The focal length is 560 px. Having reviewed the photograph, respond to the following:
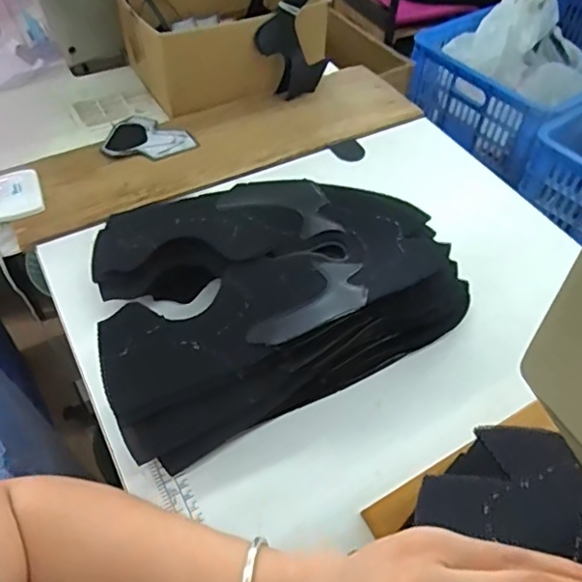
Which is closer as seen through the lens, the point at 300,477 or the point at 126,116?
the point at 300,477

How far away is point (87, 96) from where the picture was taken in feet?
2.846

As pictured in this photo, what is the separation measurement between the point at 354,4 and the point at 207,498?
1.891 metres

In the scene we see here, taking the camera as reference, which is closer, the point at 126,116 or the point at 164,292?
the point at 164,292

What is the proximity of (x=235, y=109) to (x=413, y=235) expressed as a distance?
1.323ft

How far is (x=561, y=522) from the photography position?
256mm

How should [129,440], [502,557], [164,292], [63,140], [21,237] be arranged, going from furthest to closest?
[63,140] → [21,237] → [164,292] → [129,440] → [502,557]

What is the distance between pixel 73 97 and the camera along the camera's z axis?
86.5 centimetres

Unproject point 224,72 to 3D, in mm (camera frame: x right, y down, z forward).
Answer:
(-95, -312, 785)

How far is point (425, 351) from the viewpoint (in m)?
0.547

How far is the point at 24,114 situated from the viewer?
850 mm

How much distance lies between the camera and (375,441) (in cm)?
49.4

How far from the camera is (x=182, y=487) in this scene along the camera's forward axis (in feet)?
1.491

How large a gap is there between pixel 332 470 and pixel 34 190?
1.607ft

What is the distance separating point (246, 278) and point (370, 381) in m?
0.151

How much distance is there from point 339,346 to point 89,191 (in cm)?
40.9

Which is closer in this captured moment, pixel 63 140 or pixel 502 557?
pixel 502 557

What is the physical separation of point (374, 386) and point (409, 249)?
131 mm

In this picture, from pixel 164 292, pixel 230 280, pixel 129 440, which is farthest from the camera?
pixel 164 292

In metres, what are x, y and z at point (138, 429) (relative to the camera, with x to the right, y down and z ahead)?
(-0.123, 0.112, 0.447)

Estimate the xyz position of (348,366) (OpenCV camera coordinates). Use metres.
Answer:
(0.050, 0.065, 0.482)

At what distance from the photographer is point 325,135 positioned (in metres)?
0.764

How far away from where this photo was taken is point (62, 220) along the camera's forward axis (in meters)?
0.652
